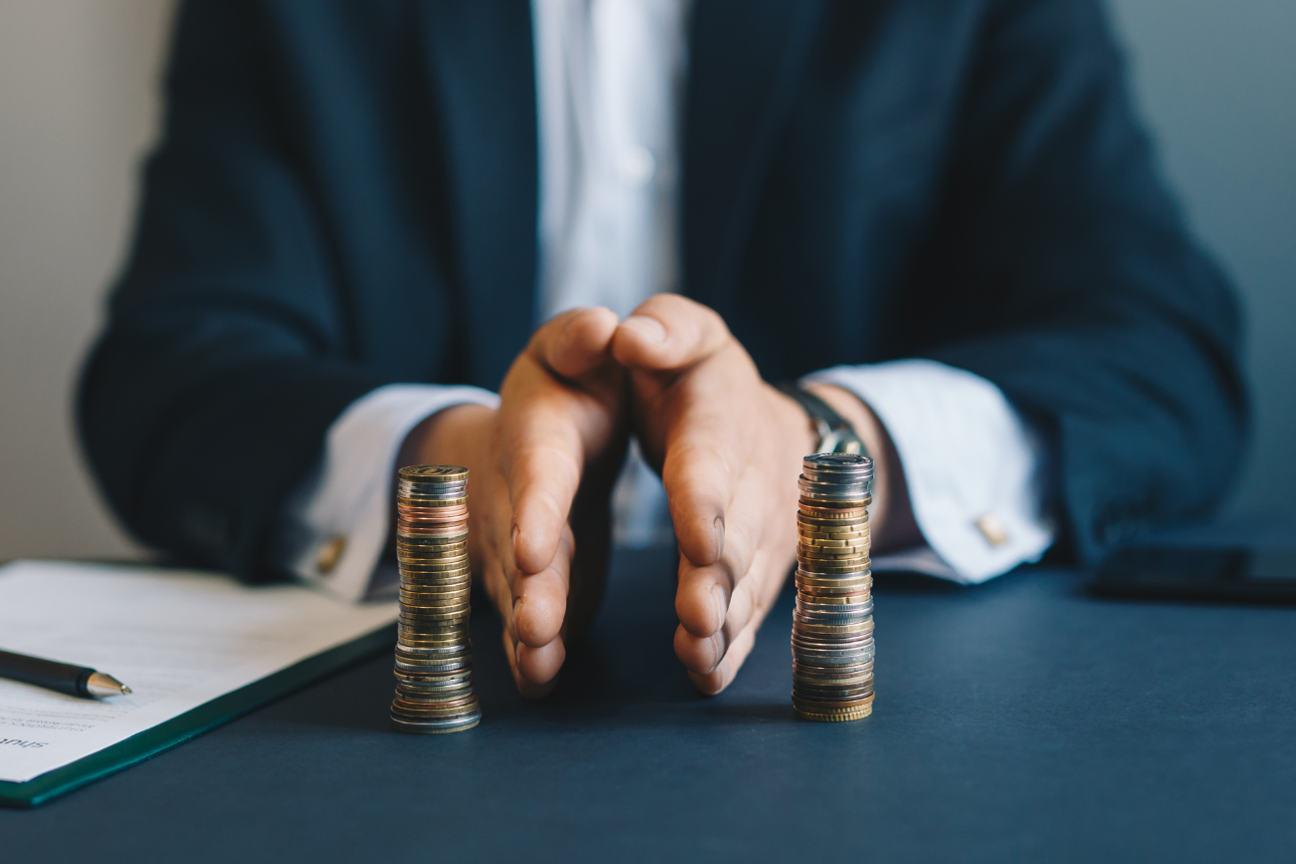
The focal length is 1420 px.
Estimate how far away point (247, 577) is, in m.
0.580
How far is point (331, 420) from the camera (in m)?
0.592
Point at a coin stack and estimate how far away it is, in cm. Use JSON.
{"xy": [833, 591], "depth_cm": 40.0}
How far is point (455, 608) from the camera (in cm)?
40.3
